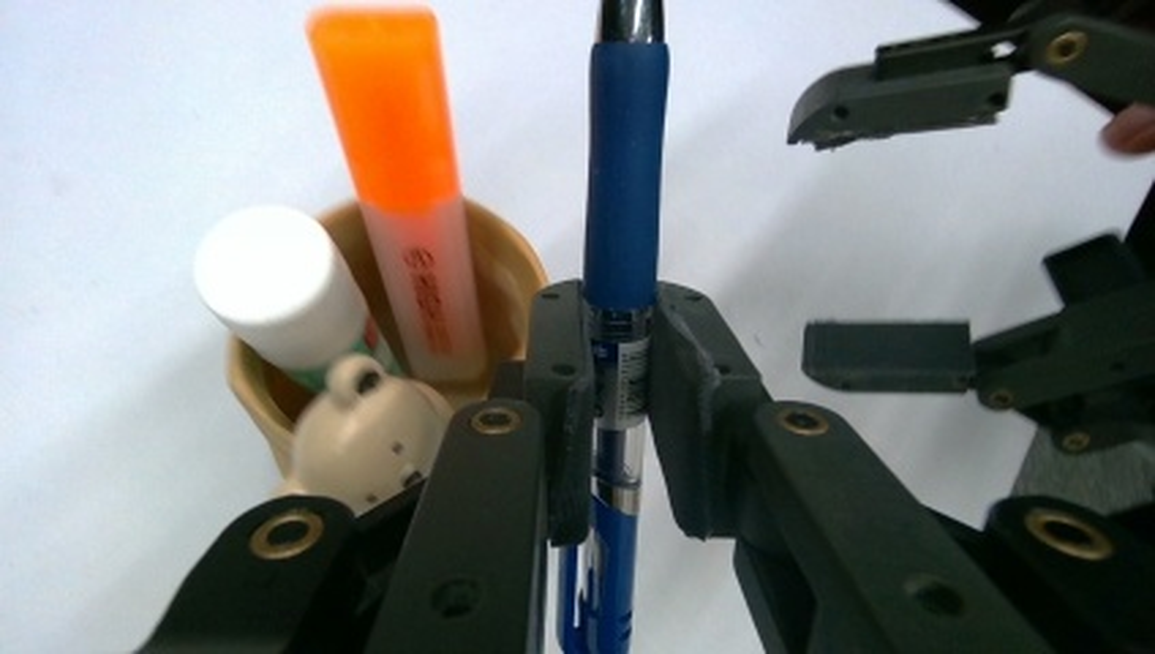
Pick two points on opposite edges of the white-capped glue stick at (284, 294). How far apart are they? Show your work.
Real size ≈ 2.5 cm
Endpoints: (232, 333), (340, 254)
Size in the image = sqrt((340 - 232)^2 + (333 - 254)^2) = 134 px
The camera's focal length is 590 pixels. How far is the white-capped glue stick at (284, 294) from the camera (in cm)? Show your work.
Depth = focal length * real size / size in the image = 590 * 2.5 / 134 = 11.0 cm
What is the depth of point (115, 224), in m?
0.213
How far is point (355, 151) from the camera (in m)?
0.124
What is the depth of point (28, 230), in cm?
20.6
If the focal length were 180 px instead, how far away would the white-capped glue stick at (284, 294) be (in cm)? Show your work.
Depth = focal length * real size / size in the image = 180 * 2.5 / 134 = 3.4 cm
